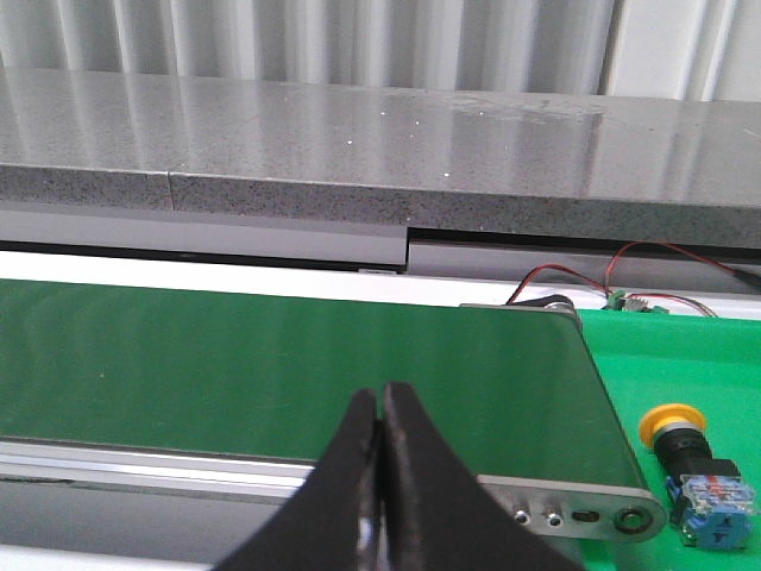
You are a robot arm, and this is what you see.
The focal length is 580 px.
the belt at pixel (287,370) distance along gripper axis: 18.6cm
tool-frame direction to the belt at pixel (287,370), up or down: down
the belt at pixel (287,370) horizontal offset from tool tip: 5.4cm left
